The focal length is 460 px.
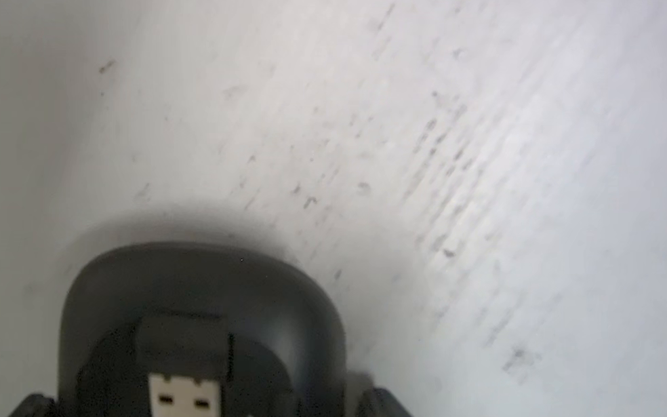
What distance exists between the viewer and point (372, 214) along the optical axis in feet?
0.312

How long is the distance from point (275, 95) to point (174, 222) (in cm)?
3.2

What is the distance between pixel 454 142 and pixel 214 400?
0.061 meters

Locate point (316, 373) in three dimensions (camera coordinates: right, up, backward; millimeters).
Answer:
(-4, -26, -85)

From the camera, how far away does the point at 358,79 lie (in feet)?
0.290

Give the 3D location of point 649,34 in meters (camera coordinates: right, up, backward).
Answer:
(0.051, 0.029, -0.092)

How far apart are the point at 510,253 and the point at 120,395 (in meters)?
0.076

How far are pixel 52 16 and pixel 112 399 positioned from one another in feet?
0.228

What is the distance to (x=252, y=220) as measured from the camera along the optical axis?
0.304 feet

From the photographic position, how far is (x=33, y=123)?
0.082 meters

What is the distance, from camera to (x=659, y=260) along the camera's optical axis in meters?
0.103

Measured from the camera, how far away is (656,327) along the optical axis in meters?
0.106

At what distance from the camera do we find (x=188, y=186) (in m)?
0.090

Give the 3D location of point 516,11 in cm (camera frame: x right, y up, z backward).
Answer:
(3.1, 3.3, -8.9)

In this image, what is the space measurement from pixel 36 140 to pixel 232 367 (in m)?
0.058

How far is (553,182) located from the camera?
97 mm

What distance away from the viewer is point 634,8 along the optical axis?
0.298 feet

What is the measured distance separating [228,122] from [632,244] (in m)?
0.077
